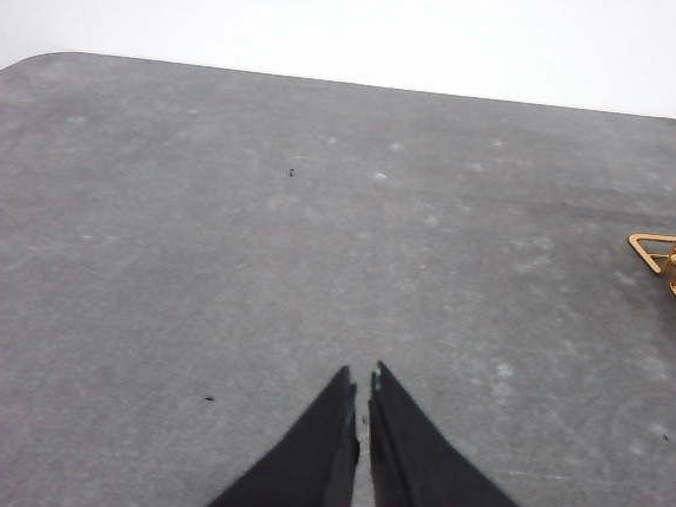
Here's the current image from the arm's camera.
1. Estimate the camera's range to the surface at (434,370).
0.28 m.
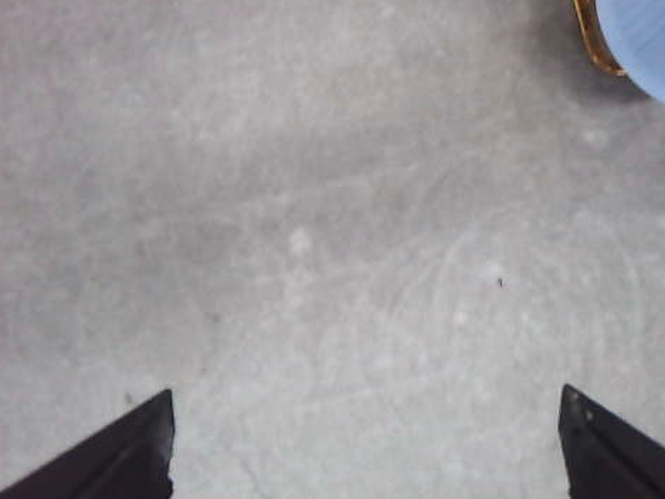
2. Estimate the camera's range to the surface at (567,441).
0.11 m.
